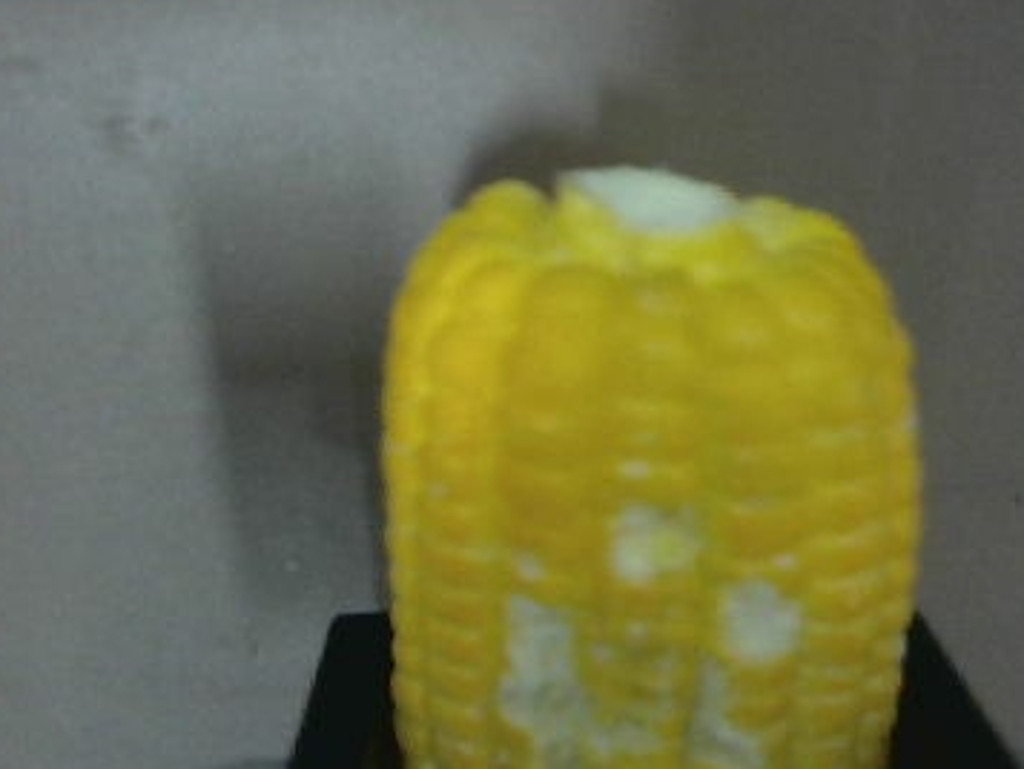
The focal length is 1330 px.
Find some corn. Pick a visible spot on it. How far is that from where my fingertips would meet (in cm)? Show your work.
Where the fingertips would meet: pixel (620, 685), depth: about 16.0 cm
Corn: pixel (655, 446), depth: about 11.0 cm
Forward = object depth - fingertip depth = 11.0 - 16.0 = -5.0 cm
Right of the fingertips: about -0.1 cm
Down from the fingertips: about -3.8 cm
Straight-line distance = sqrt(forward^2 + right^2 + down^2) = sqrt((-5.0)^2 + (-0.1)^2 + (-3.8)^2) = 6.3 cm
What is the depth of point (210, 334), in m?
0.159
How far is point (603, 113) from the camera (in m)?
0.152
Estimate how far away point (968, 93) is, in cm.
15.2
